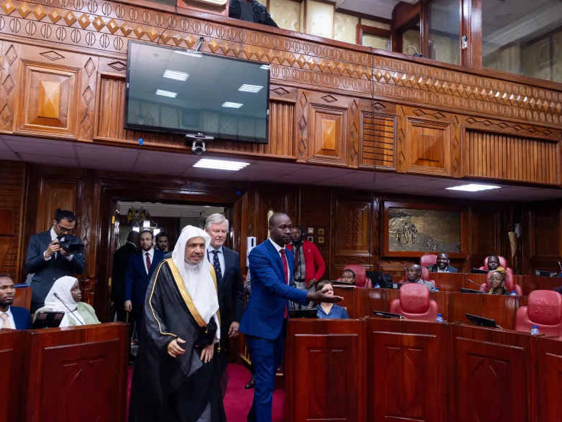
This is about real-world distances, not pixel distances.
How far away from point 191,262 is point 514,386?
231 cm

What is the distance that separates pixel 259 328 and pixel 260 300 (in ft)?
0.64

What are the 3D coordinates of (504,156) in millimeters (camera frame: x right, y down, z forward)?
(3504, -860, 6973)

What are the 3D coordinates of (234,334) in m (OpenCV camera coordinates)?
(-0.35, 0.94, 3.43)

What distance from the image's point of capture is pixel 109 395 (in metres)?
3.05

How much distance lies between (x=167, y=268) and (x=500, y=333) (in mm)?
2329

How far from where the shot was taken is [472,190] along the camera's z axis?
7.84 metres

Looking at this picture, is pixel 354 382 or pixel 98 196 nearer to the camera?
pixel 354 382

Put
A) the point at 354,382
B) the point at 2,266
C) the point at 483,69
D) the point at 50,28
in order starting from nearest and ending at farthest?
the point at 354,382, the point at 50,28, the point at 2,266, the point at 483,69

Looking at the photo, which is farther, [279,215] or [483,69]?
[483,69]

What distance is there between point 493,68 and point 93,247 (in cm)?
705

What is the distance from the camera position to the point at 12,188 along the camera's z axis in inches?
233

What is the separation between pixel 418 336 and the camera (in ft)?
11.3

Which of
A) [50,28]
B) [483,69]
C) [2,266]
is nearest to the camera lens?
[50,28]

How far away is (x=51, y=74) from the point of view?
477cm

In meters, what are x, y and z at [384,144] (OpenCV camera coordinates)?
(1.44, -0.92, 6.23)

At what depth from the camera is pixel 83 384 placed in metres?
2.91

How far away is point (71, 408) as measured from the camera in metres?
2.84

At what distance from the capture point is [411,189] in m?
7.83

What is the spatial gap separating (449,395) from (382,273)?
398 centimetres

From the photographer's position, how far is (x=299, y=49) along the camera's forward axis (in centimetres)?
586

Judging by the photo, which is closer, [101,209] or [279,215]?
[279,215]

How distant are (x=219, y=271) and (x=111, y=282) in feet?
11.0
